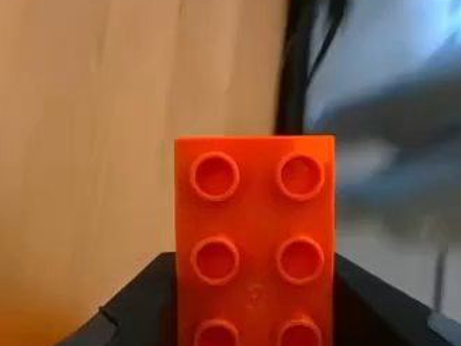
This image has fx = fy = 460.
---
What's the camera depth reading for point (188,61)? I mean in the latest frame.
344 millimetres
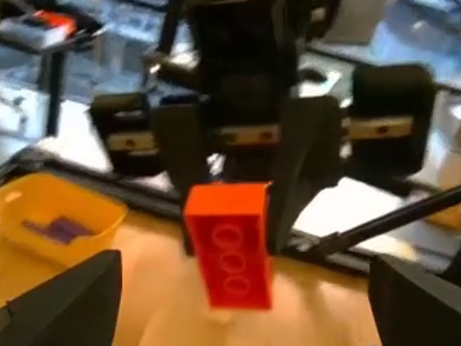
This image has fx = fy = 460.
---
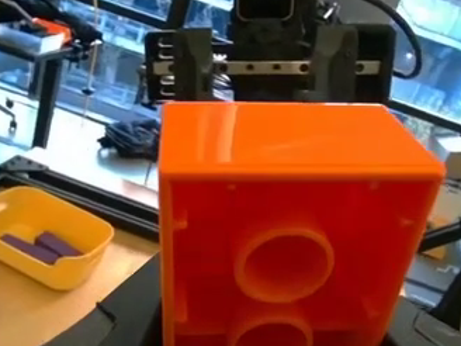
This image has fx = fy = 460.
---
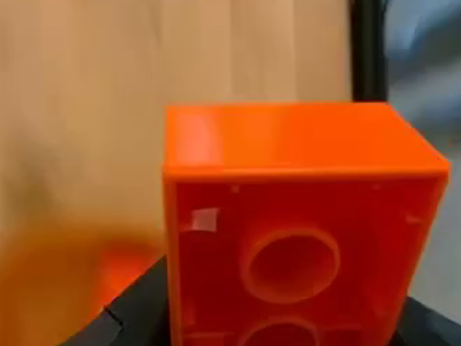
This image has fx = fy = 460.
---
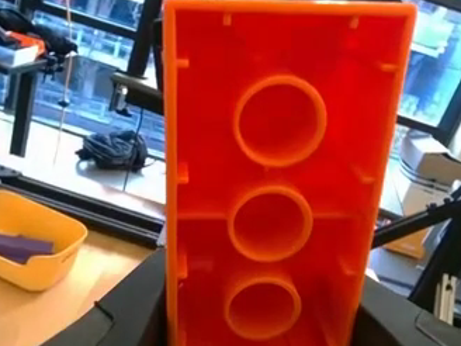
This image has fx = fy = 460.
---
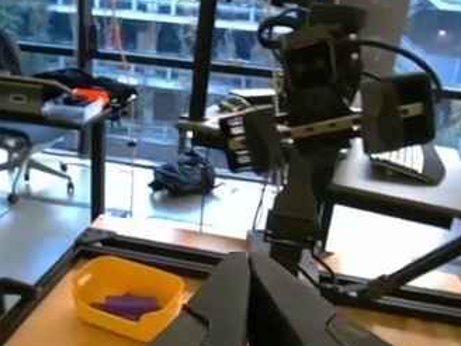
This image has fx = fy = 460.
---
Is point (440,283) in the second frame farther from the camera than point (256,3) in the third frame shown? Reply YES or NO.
NO
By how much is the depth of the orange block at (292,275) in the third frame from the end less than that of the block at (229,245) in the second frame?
140 millimetres
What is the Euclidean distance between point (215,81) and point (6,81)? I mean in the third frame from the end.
136 millimetres
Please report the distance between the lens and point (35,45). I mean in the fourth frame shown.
268 millimetres
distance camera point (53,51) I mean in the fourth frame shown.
272 millimetres
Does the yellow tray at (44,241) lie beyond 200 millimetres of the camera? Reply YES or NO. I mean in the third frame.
YES
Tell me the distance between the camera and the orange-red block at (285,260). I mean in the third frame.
65 millimetres
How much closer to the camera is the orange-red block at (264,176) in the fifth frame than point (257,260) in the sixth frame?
23 millimetres
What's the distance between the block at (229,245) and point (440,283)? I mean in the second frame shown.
125 millimetres
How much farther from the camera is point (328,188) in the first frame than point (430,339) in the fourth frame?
28 millimetres
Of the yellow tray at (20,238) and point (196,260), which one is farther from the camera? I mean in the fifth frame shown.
the yellow tray at (20,238)
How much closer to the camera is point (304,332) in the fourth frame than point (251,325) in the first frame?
23 millimetres
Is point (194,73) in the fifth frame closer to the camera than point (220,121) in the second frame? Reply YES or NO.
YES
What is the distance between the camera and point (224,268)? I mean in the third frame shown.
64 millimetres
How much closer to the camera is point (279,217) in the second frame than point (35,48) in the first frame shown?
39 millimetres
